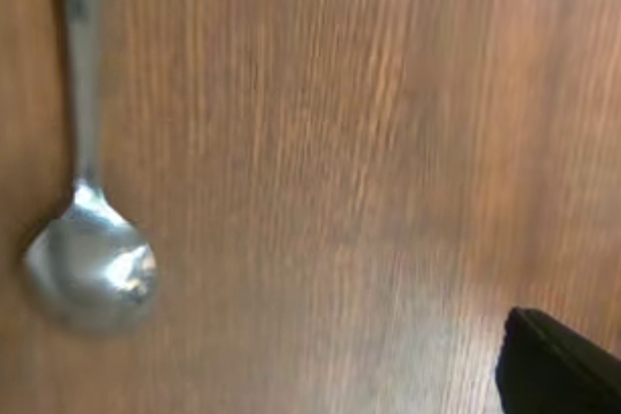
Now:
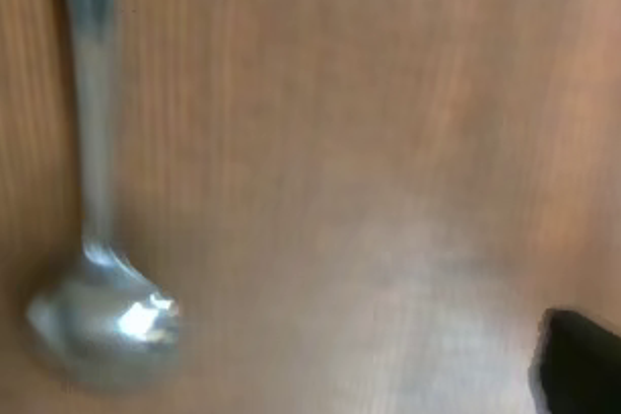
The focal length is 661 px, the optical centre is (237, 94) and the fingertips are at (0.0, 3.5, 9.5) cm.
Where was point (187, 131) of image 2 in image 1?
[164, 96]
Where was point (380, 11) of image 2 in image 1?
out of view
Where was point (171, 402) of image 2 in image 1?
[149, 349]
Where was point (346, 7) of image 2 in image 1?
out of view
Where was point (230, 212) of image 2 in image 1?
[202, 169]
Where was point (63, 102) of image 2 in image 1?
[59, 66]
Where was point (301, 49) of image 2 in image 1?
[259, 23]
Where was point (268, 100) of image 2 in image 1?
[233, 69]
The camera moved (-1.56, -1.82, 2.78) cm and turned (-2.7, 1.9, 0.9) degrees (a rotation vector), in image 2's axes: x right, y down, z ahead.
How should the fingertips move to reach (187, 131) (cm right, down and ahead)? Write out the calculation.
Same point in image 1: (164, 96)
Lens distortion: small
Without the rotation = (164, 96) rotated by (2.7, -1.9, -0.9) degrees = (141, 66)
Disparity in y = 66 − 131 = -65 px
Pixels from centre = 66 − 94 = -28 px
Depth = (focal length × move down − pixels from centre × move ahead) ÷ disparity = (661 × (-1.82) − (-28) × 2.78) ÷ (-65) = (-1203.02 − (-77.84)) ÷ (-65) = -1125.18 ÷ (-65) = 17.3 cm
Right of the camera = (x − centre x) × depth ÷ focal length = (187 − 237) × 17.3 ÷ 661 = -1.3 cm
Down from the camera = (y − centre y) × depth ÷ focal length = (131 − 94) × 17.3 ÷ 661 = 1.0 cm
Offset = (right, down, depth) − fingertips = (-1.3, 1.0, 17.3) − (0.0, 3.5, 9.5) = (-1.3, -2.5, 7.8) cm
If I closed now, would that point be between the fingertips? no
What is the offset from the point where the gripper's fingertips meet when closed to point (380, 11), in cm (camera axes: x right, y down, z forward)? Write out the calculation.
Same point in image 1: out of view, so can't triangulate
Estimated depth ≈ 15.8 cm
Right of the camera = (x − centre x) × depth ÷ focal length = (380 − 237) × 15.8 ÷ 661 = 3.4 cm
Down from the camera = (y − centre y) × depth ÷ focal length = (11 − 94) × 15.8 ÷ 661 = -2.0 cm
Offset = (right, down, depth) − fingertips = (3.4, -2.0, 15.8) − (0.0, 3.5, 9.5) = (3.4, -5.5, 6.3) cm
If I closed now, would that point be between the fingertips? no
